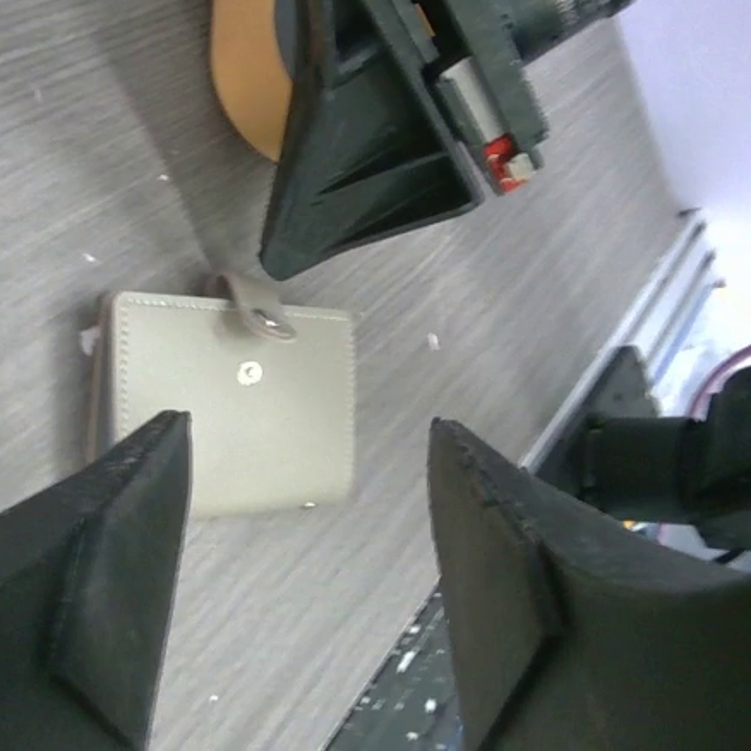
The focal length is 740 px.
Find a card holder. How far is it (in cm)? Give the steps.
Pixel: (230, 357)
Opposite edges: (222, 276), (222, 513)
Apparent size = 513 − 276 = 237 px
True size ≈ 8.5 cm
Depth = focal length × true size ÷ apparent size = 740 × 8.5 ÷ 237 = 26.5 cm
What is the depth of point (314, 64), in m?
0.208
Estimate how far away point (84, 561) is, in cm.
8.4
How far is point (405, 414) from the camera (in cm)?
35.6
